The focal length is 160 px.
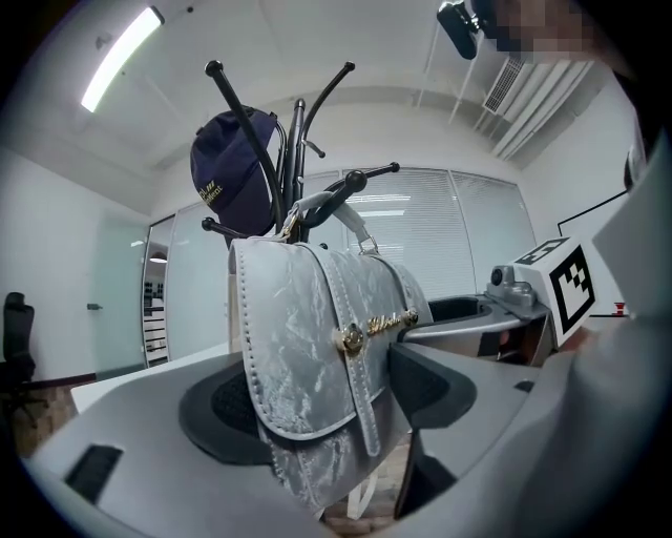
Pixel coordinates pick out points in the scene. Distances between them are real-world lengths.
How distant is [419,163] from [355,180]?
1730mm

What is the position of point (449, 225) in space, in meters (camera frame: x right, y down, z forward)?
(1.013, -0.392, 1.196)

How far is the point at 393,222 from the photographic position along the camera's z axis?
1260mm

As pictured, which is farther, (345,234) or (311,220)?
(345,234)

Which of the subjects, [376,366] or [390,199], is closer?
[376,366]

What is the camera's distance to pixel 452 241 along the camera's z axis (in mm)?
1177

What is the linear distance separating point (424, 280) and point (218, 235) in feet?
6.520

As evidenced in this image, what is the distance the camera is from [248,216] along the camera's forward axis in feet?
0.705

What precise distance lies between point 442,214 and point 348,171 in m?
0.956

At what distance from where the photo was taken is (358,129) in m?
1.435

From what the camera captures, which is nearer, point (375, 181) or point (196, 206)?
point (375, 181)

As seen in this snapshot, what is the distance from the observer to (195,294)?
1.359 m

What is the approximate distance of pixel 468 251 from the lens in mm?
1145

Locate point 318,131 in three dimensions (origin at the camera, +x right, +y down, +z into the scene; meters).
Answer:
(-0.192, -1.603, 1.495)

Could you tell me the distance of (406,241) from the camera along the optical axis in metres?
1.226

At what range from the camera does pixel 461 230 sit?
46.36 inches

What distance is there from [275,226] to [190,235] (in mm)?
2079

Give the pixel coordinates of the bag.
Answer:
(316, 346)
